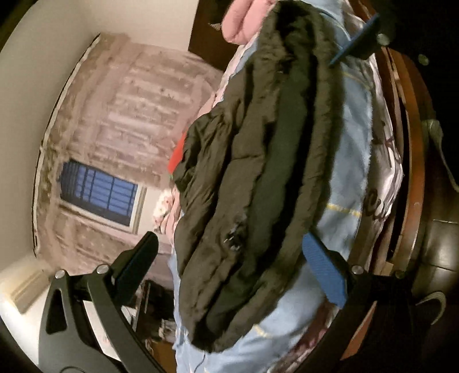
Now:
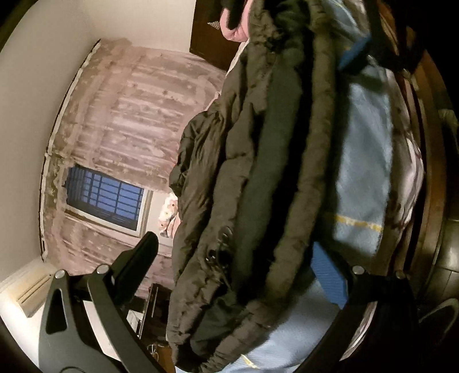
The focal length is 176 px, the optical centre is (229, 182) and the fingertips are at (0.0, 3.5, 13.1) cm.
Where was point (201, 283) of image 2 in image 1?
[216, 263]
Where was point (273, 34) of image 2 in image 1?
[284, 58]
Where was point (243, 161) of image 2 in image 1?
[254, 161]
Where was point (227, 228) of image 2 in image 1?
[241, 214]
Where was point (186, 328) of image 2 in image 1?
[204, 304]
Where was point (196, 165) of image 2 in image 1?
[203, 163]
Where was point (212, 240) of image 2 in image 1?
[225, 226]
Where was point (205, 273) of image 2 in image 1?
[219, 254]
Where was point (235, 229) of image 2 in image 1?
[249, 215]
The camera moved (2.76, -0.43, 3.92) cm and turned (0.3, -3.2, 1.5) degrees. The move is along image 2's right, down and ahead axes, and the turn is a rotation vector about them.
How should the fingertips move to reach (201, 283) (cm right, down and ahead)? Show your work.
In image 1: (216, 263)
Lens distortion: too large to triangulate
Depth by eye: about 15.5 cm
Right of the camera: about -2.9 cm
Down from the camera: about 10.2 cm
From the fingertips = (right, down, depth) - fingertips = (-2.9, 10.2, 15.5) - (0.0, 3.5, 13.1) = (-2.9, 6.7, 2.4) cm
Between the fingers? no
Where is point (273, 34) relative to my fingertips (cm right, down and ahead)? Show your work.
In image 1: (284, 58)
Lens distortion: too large to triangulate
Depth by eye: about 14.2 cm
Right of the camera: about 5.0 cm
Down from the camera: about -16.7 cm
From the fingertips = (right, down, depth) - fingertips = (5.0, -16.7, 14.2) - (0.0, 3.5, 13.1) = (5.0, -20.2, 1.1) cm
Between the fingers? no
